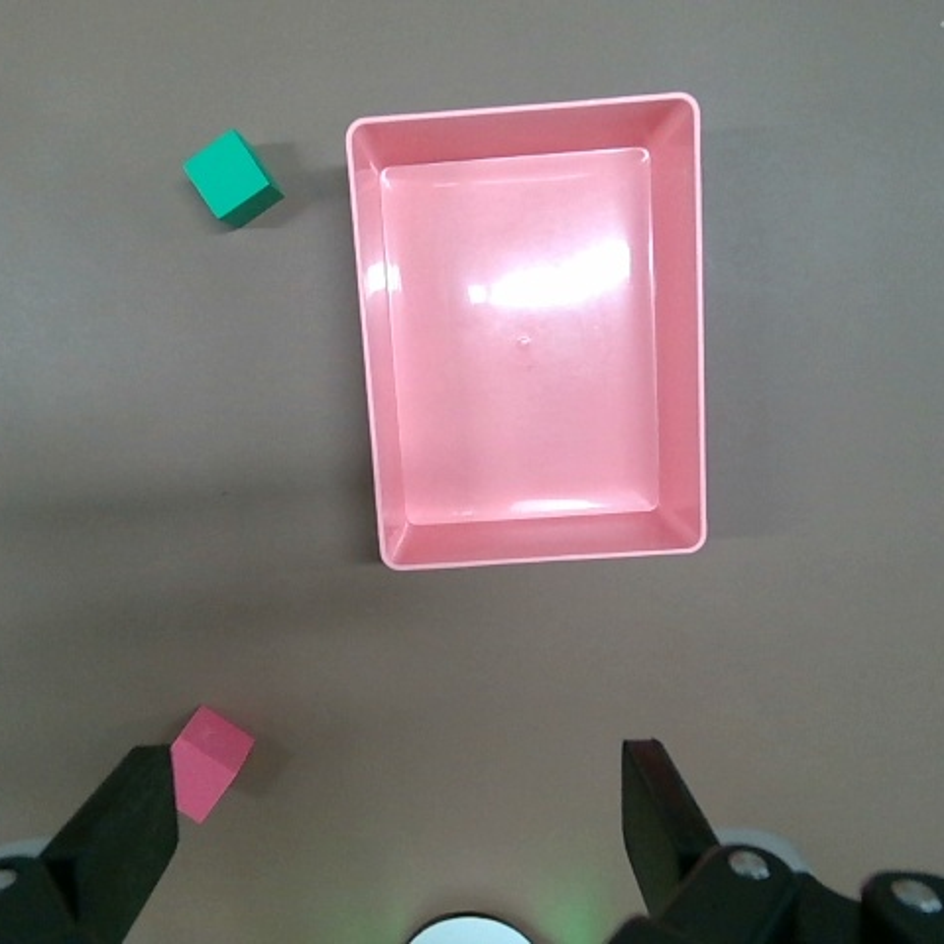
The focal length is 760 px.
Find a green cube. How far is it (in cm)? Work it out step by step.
Pixel: (229, 176)
Edges: (205, 200), (258, 162)
Size in pixels = sqrt((258 - 205)^2 + (200 - 162)^2) = 65 px
Actual size ≈ 4.9 cm
Depth = focal length * actual size / size in pixels = 760 * 4.9 / 65 = 57.3 cm
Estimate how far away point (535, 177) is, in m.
0.607
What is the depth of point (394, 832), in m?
0.723
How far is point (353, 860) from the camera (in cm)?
73.1
